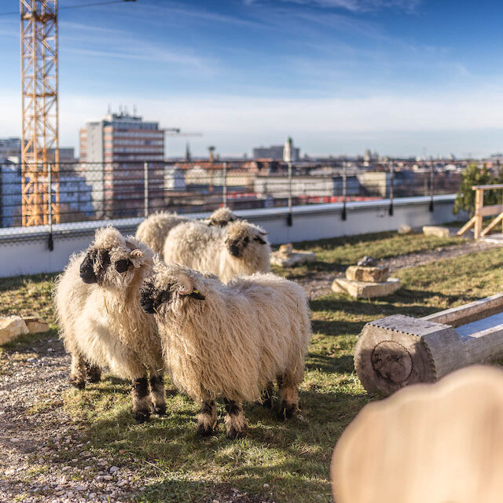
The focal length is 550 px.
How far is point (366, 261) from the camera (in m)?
9.078
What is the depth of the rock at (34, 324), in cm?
692.2
